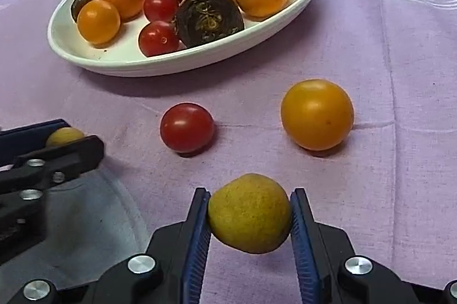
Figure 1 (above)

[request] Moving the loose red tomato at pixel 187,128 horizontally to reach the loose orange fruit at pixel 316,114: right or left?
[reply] Right.
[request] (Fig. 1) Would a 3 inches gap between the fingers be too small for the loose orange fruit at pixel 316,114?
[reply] No.
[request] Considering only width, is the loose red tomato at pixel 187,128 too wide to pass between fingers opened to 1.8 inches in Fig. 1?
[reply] No.
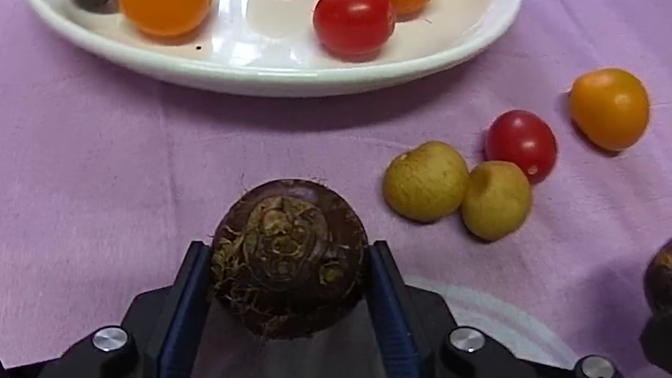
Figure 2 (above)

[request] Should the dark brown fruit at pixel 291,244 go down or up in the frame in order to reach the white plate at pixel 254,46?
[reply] Up.
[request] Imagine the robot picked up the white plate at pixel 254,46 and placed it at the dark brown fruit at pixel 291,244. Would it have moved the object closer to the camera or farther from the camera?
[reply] Closer.
